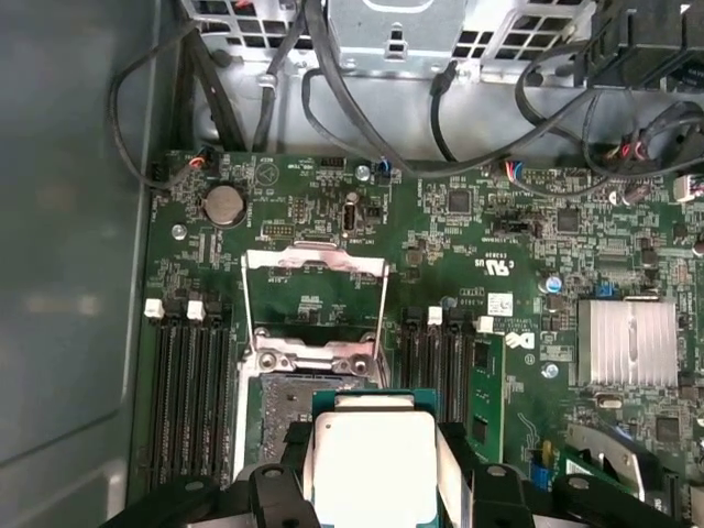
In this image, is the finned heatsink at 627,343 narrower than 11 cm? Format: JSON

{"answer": true}

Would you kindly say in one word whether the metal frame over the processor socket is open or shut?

Open

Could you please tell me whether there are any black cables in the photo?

Yes, there are.

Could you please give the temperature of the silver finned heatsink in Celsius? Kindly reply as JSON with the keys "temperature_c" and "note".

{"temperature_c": null, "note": "The temperature can't be told from a photo."}

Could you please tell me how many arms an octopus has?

Eight arms

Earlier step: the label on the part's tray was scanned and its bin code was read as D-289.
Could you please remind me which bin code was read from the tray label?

D-289

